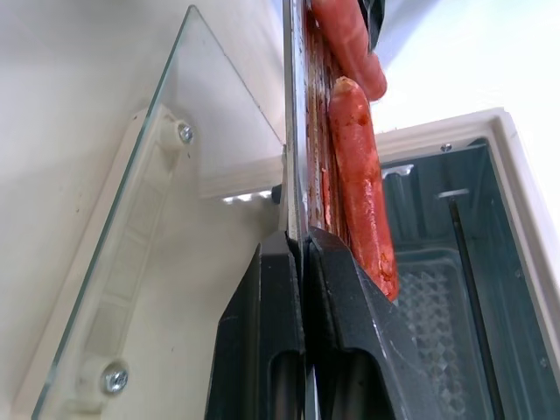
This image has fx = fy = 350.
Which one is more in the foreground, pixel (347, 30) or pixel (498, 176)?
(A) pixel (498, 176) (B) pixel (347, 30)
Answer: (B)
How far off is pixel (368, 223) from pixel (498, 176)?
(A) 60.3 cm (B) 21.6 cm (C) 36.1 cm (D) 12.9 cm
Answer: (D)
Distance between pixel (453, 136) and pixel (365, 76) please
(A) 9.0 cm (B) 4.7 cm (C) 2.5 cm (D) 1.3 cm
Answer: (A)
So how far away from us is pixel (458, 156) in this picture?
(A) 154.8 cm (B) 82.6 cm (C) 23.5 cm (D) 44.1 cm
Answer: (C)
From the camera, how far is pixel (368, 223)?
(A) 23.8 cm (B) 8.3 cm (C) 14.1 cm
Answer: (C)
